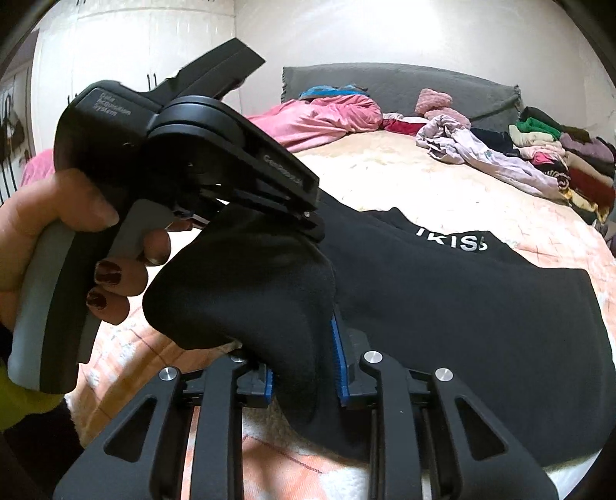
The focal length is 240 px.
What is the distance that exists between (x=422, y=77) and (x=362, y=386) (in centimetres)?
210.6

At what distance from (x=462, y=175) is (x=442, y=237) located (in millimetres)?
462

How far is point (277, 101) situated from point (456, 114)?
1.788m

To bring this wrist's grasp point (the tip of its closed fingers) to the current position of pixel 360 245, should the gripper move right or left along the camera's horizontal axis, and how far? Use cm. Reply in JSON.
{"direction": "right", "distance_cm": 4.3}

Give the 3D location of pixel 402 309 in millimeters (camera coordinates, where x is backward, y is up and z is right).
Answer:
(-149, -38, 65)

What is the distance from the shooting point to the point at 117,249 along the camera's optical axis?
78 millimetres

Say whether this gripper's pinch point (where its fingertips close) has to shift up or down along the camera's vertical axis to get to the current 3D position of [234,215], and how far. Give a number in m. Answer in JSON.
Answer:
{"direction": "up", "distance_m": 0.055}

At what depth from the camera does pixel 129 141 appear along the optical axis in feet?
0.178

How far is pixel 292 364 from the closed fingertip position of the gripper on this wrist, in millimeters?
48

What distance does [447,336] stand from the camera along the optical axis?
12.8 cm

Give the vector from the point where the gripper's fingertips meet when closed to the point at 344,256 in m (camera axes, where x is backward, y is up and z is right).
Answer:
(-0.053, 0.034, 0.029)

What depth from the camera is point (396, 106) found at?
1497 mm

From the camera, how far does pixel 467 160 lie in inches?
24.91

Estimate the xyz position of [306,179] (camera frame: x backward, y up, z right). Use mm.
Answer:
(-99, 32, 0)

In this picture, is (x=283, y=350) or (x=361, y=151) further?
(x=361, y=151)

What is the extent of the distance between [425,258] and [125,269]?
214 millimetres

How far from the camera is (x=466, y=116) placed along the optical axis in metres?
1.261

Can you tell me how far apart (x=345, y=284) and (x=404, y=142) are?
1.062 meters

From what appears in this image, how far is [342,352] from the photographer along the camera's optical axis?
0.079 meters

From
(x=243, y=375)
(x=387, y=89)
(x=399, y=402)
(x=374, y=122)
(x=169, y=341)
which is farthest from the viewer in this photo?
(x=387, y=89)

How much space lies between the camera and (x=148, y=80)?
1.290 metres

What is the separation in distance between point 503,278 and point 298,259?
20.2cm

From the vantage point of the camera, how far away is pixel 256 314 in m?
0.085

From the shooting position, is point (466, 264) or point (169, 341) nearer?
point (169, 341)

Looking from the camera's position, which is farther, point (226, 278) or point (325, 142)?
point (325, 142)

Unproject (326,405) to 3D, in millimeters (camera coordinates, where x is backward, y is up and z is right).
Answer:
(-96, -73, 10)

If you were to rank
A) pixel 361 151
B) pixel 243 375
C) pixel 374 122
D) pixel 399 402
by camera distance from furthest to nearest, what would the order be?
pixel 374 122, pixel 361 151, pixel 243 375, pixel 399 402
